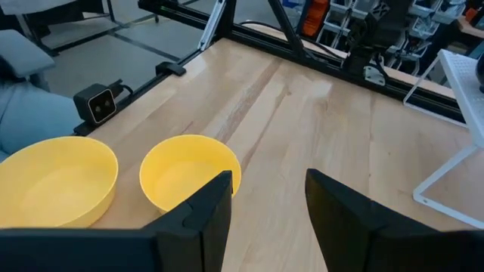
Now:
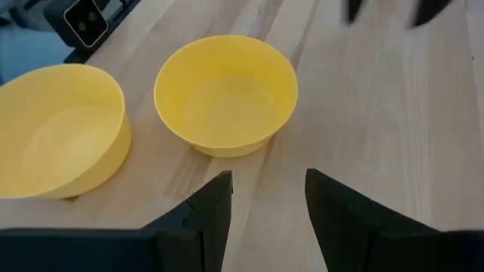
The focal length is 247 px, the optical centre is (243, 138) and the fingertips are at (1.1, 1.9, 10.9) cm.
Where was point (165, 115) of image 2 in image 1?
[145, 185]
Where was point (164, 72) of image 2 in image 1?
[151, 154]
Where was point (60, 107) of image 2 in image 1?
[64, 165]
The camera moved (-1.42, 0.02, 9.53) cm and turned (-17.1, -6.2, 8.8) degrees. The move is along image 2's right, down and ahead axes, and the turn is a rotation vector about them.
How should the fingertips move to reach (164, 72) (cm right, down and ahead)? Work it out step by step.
In image 1: (151, 154)
Lens distortion: small
Without the rotation = (151, 154) rotated by (17.1, 6.2, -8.8) degrees = (177, 92)
Shift in y = 92 − 72 = 20 px
Pixels from centre = 92 − 138 = -46 px
Depth = (focal length × move down − pixels from centre × move ahead) ÷ shift = (247 × 0.02 − (-46) × 9.53) ÷ 20 = (4.94 − (-438.38)) ÷ 20 = 443.32 ÷ 20 = 22.2 cm
Right of the camera = (x − centre x) × depth ÷ focal length = (164 − 243) × 22.2 ÷ 247 = -7.1 cm
Down from the camera = (y − centre y) × depth ÷ focal length = (72 − 138) × 22.2 ÷ 247 = -5.9 cm
Offset = (right, down, depth) − fingertips = (-7.1, -5.9, 22.2) − (1.1, 1.9, 10.9) = (-8.2, -7.8, 11.3) cm
Would the fingertips close on that exact spot? no
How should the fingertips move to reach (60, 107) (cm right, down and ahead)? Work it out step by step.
In image 1: (64, 165)
Lens distortion: small
Without the rotation = (64, 165) rotated by (17.1, 6.2, -8.8) degrees = (103, 115)
Shift in x = 103 − 60 = 43 px
Pixels from centre = 103 − 243 = -140 px
Depth = (focal length × move right − pixels from centre × move ahead) ÷ shift = (247 × (-1.42) − (-140) × 9.53) ÷ 43 = (-350.74 − (-1334.2)) ÷ 43 = 983.46 ÷ 43 = 22.9 cm
Right of the camera ≈ -17.2 cm
Down from the camera ≈ -2.8 cm
Offset = (right, down, depth) − fingertips = (-17.2, -2.8, 22.9) − (1.1, 1.9, 10.9) = (-18.3, -4.7, 12.0) cm
Would the fingertips close on that exact spot? no
